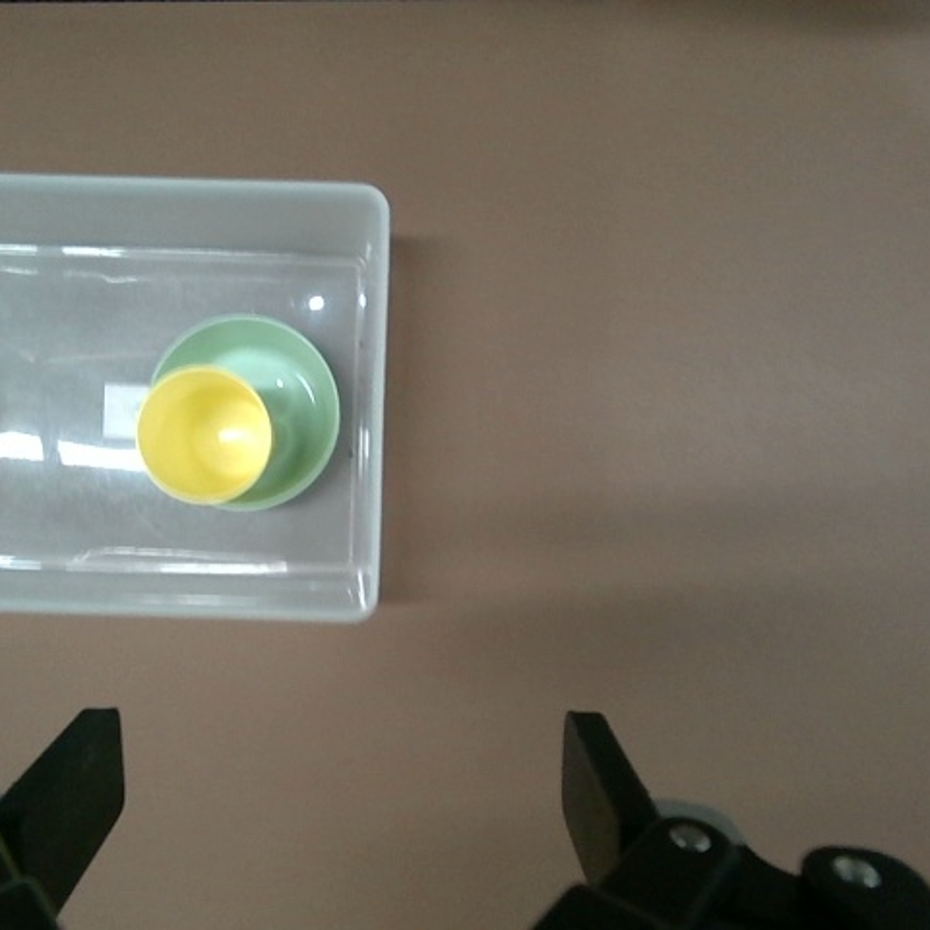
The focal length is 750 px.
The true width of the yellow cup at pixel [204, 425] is 7 cm.
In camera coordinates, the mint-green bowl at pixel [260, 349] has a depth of 50 cm.
